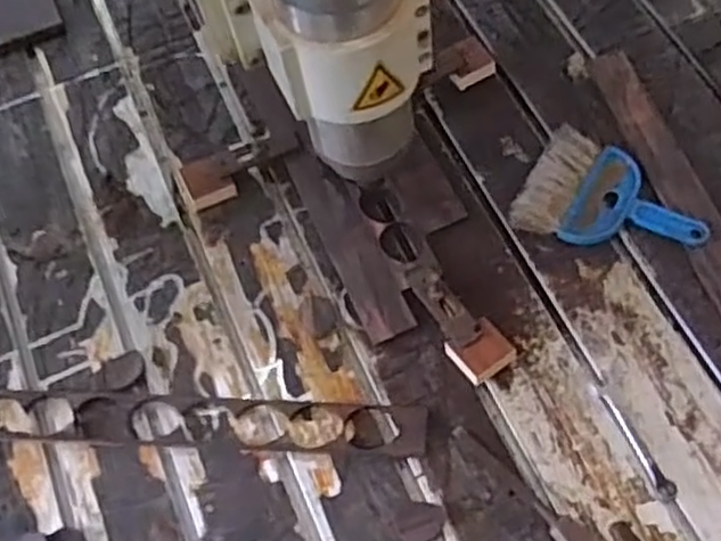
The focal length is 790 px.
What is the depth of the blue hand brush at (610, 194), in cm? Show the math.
Opposite edges: (534, 165), (708, 241)
Real span parallel to the image plane ≈ 19.8 cm
Apparent span = sqrt((708 - 534)^2 + (241 - 165)^2) = 190 px
Depth = focal length * real span / apparent span = 790 * 19.8 / 190 = 82.3 cm
